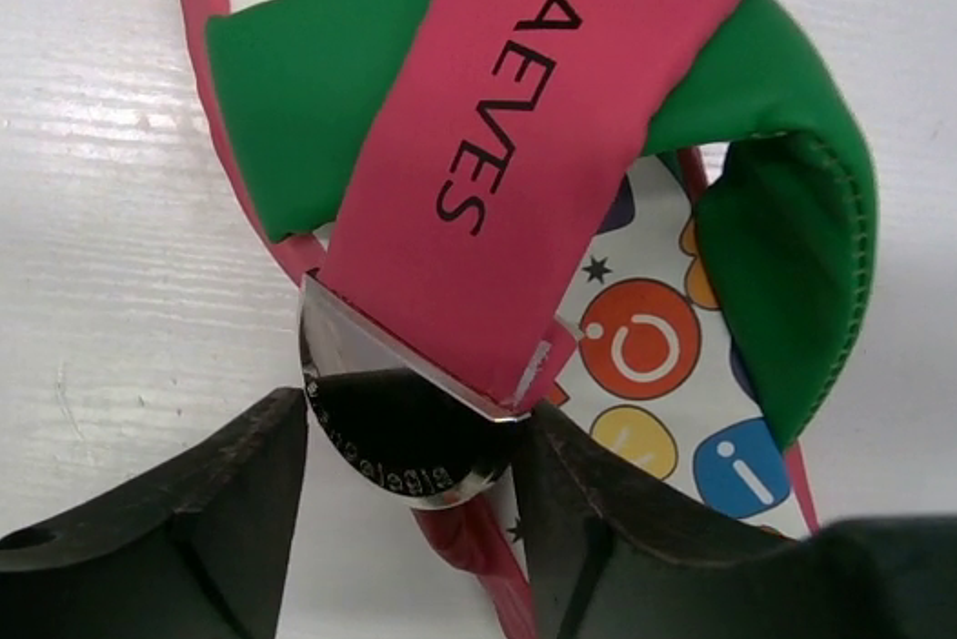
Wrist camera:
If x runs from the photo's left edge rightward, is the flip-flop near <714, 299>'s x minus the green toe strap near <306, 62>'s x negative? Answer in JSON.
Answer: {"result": "no"}
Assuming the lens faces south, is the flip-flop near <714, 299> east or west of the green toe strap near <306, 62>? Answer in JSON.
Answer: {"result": "west"}
